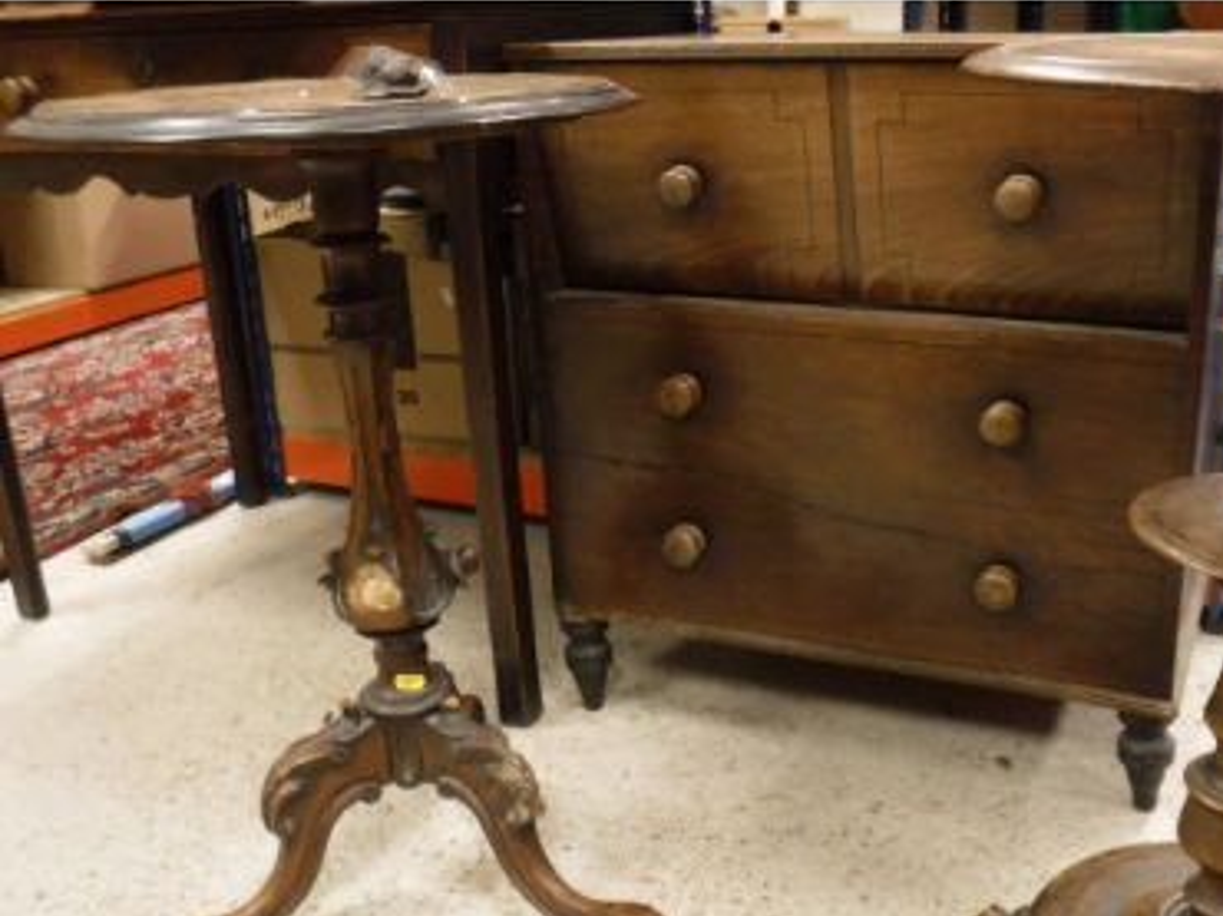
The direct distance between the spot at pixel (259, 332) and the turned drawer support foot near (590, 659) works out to 108 centimetres.
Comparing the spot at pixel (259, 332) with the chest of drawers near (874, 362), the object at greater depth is the spot at pixel (259, 332).
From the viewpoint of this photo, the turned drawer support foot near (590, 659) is 275 centimetres away.
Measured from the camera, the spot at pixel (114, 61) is 252 centimetres away.
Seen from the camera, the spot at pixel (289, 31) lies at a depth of 258 centimetres.
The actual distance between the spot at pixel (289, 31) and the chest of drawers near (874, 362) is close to 82 centimetres.
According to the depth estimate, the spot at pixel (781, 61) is 234 centimetres from the camera.
